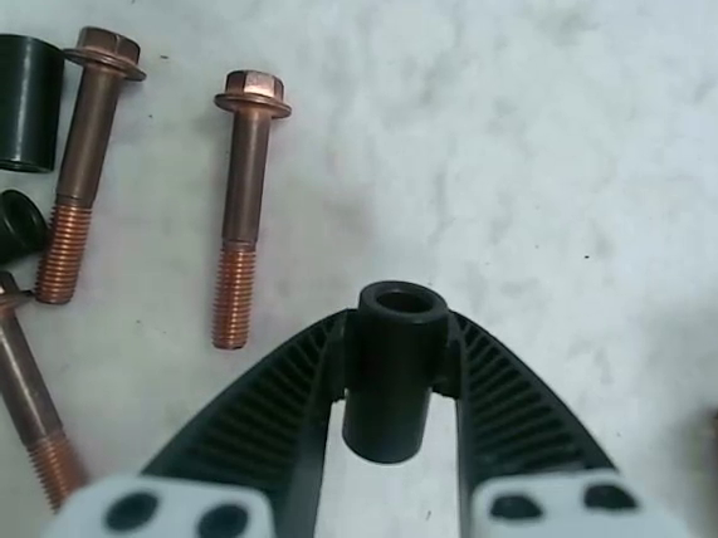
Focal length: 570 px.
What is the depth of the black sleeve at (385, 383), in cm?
12.5
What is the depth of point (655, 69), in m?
0.164
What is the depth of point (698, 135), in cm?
16.3
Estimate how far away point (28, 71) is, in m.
0.146
